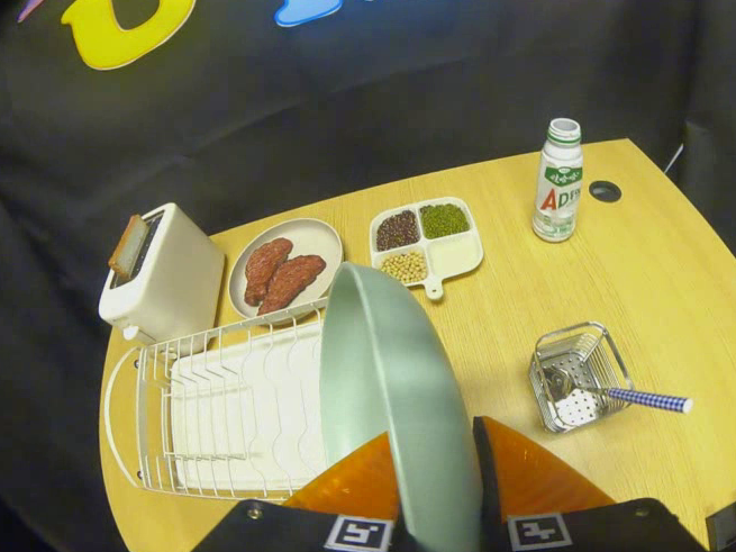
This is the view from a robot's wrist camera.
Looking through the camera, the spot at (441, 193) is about 0.60 m away.
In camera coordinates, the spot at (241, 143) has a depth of 0.64 m.
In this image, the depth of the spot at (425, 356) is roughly 0.11 m.
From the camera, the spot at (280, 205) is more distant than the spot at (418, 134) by 0.10 m.
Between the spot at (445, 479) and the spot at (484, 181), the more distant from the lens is the spot at (484, 181).
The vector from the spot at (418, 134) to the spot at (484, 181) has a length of 0.18 m.
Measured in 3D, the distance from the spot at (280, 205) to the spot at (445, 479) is 0.76 m.
